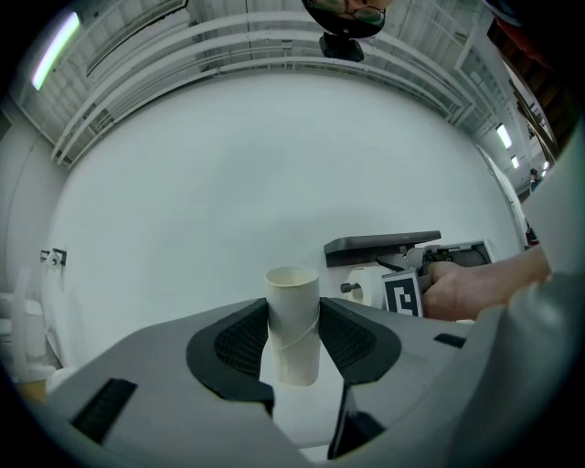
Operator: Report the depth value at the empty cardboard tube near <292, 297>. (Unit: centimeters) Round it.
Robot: 8 cm.
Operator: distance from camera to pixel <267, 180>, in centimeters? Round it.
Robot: 36 cm.
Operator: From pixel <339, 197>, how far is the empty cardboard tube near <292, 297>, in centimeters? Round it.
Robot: 33 cm.
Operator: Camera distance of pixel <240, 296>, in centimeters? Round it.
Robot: 27 cm.
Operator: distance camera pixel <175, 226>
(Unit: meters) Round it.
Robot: 0.31 m.
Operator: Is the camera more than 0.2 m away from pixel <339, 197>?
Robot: Yes.
